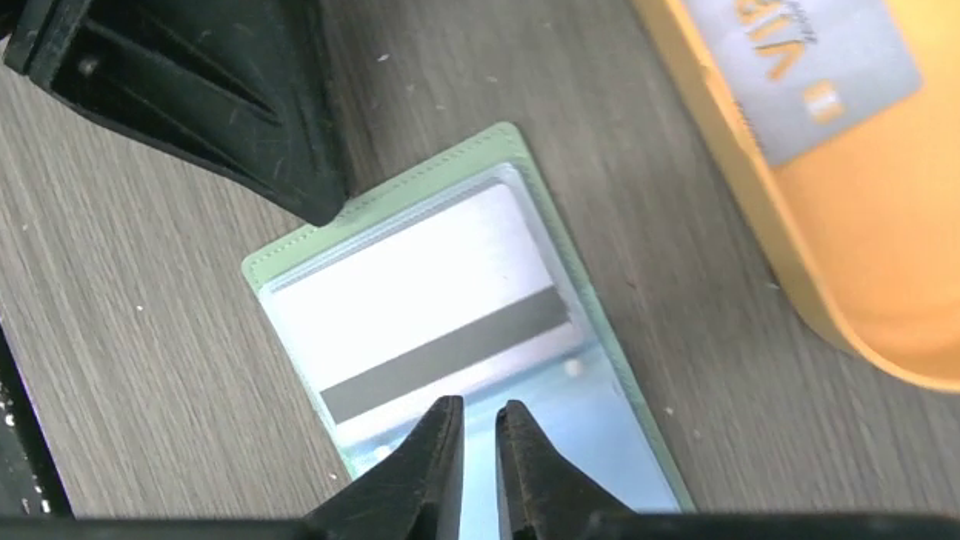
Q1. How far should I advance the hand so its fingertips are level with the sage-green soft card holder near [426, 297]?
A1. 7.1 centimeters

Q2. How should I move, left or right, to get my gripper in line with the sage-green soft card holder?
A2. Left

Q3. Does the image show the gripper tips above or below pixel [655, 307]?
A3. Below

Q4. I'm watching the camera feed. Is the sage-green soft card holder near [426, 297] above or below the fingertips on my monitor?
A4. Above

